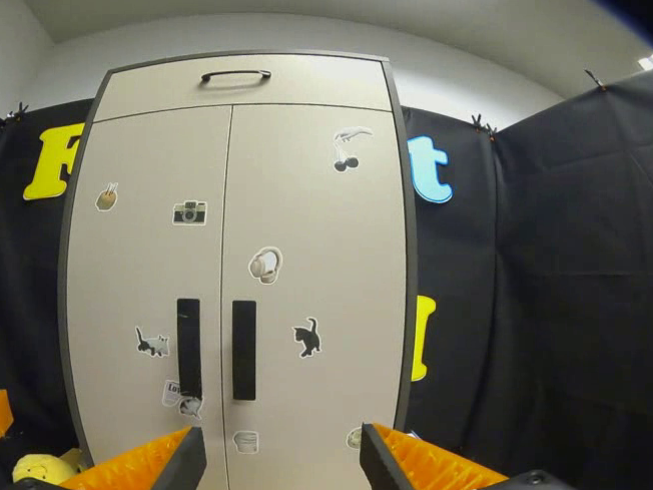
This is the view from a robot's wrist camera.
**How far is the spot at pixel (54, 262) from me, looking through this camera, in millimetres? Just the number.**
676

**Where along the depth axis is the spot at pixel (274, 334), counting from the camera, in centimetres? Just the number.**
40.9

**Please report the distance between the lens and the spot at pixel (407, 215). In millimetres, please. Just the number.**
456

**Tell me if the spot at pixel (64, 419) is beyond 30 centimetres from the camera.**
yes

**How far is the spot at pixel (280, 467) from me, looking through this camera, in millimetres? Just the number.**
375

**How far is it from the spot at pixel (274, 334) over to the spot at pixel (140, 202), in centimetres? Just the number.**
29.5

